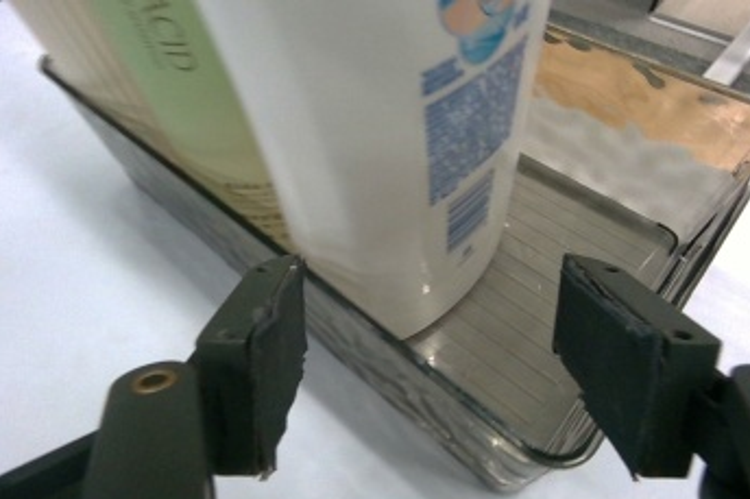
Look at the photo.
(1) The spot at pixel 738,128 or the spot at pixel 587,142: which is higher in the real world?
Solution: The spot at pixel 738,128.
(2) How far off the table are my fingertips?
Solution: 95 mm.
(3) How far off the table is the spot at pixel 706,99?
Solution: 67 mm.
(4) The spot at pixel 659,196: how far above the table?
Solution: 16 mm.
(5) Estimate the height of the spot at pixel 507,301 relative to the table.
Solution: 0 mm.
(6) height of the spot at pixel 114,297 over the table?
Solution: 0 mm.
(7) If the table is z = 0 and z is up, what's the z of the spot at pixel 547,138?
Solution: 18 mm.
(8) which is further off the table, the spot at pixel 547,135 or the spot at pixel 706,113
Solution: The spot at pixel 706,113.
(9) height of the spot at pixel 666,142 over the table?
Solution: 44 mm.
